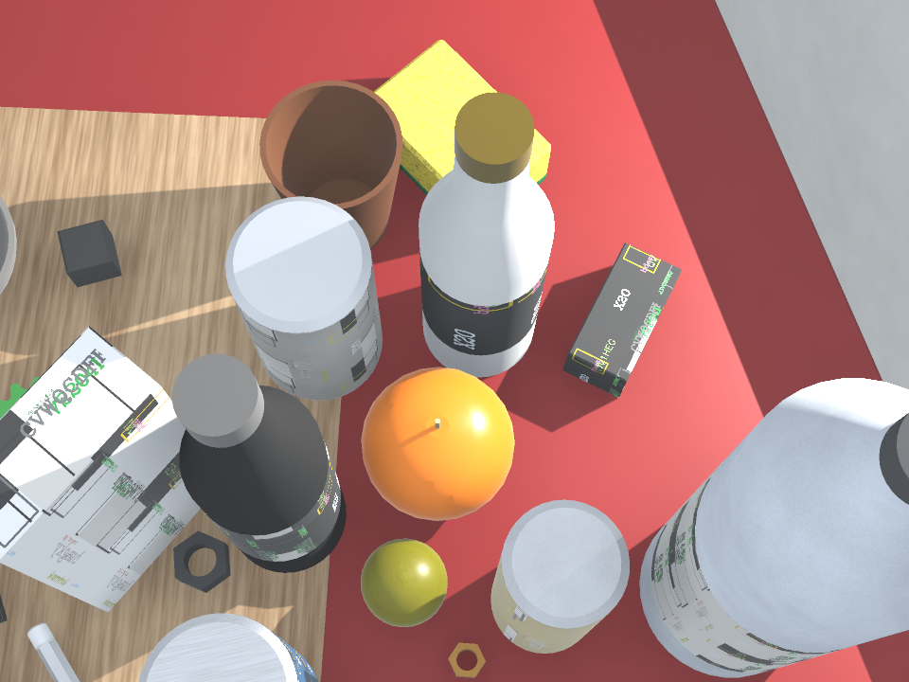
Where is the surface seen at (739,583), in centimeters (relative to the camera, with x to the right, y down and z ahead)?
(10.3, 8.7, 47.7)

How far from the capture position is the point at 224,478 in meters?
0.513

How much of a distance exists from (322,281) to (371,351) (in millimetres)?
89

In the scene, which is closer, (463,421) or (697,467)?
(463,421)

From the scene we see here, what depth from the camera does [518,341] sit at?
668 millimetres

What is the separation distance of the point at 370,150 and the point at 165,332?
0.147 m

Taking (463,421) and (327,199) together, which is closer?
(463,421)

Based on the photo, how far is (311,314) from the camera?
1.923 feet

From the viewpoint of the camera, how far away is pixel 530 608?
1.767 feet

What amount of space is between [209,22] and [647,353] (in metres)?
0.318

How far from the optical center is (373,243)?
720mm

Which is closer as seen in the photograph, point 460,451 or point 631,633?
point 460,451

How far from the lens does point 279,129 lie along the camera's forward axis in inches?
26.05

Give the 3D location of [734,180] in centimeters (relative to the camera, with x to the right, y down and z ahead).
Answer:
(15.7, -9.0, 74.3)

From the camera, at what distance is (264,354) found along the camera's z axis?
646mm

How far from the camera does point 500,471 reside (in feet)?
2.098

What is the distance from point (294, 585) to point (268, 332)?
5.86 inches
